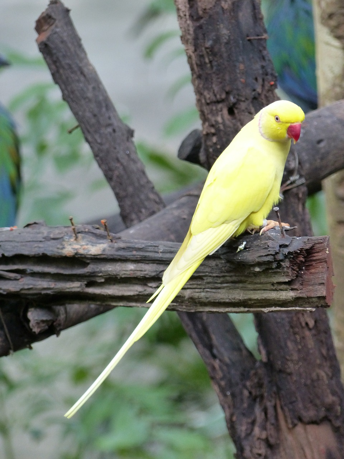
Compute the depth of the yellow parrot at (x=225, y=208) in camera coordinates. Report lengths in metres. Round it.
0.71
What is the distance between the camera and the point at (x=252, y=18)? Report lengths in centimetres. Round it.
83
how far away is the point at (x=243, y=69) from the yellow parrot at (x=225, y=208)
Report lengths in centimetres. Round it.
20
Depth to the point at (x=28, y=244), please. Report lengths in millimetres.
779
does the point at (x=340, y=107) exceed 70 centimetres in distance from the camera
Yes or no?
yes
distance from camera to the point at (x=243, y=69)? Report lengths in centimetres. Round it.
83
